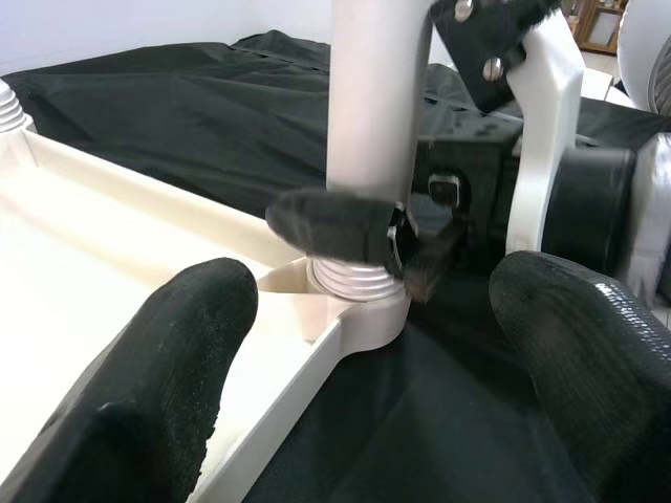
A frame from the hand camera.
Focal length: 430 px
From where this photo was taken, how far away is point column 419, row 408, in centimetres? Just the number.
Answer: 18.0
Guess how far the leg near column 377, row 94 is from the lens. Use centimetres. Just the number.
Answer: 15.2
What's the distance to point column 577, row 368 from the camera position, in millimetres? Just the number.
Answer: 69
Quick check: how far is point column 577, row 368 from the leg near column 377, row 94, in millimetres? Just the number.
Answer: 115
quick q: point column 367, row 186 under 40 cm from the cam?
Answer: Yes
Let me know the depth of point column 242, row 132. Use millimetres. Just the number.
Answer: 358
